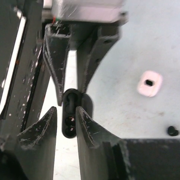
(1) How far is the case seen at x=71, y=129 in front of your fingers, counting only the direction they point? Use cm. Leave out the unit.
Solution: 1.4
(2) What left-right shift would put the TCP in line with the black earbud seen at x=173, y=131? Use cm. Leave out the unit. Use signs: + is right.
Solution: 24.0
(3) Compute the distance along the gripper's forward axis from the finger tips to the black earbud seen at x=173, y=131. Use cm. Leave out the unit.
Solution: 7.6
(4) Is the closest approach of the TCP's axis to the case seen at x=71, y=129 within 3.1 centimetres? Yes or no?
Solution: no
